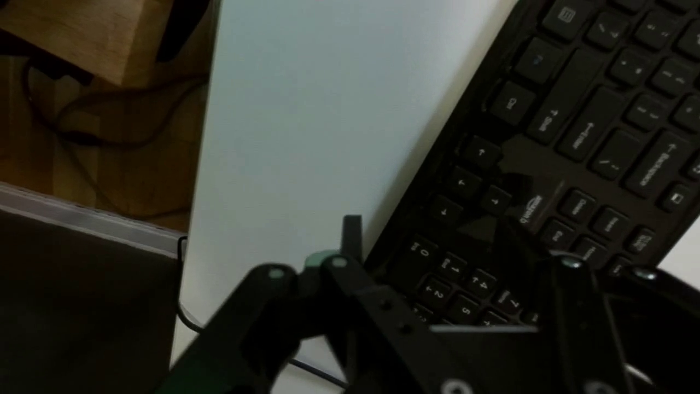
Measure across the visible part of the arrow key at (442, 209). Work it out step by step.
True span ≈ 1.7 cm
Edges: (432, 203), (458, 218)
Span in pixels = √((458 − 432)² + (218 − 203)²) = 30 px
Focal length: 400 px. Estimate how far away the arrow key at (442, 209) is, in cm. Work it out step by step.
Depth = focal length × true span / span in pixels = 400 × 1.7 / 30 = 22.7 cm
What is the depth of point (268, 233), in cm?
26.3
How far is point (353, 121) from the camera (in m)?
0.239
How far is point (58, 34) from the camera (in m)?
0.252
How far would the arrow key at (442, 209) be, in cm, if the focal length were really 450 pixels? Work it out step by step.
Depth = focal length × true span / span in pixels = 450 × 1.7 / 30 = 25.5 cm
